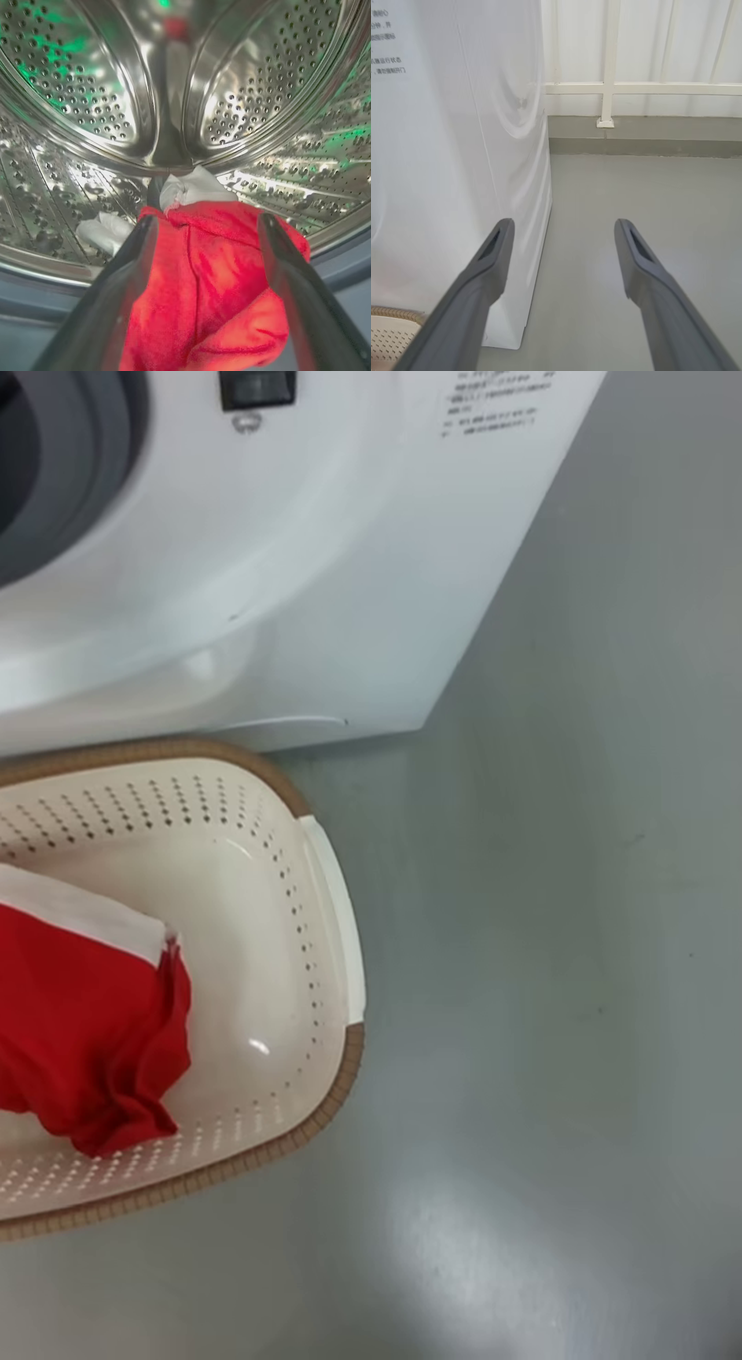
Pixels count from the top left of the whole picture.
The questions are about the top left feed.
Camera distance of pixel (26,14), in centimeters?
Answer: 31.8 cm
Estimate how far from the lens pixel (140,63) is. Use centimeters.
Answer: 36.3 cm
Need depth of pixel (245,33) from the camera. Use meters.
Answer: 0.331 m
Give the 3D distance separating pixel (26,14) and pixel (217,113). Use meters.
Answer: 0.275 m
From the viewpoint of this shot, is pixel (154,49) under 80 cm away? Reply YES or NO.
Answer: YES
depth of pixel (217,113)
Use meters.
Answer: 0.401 m
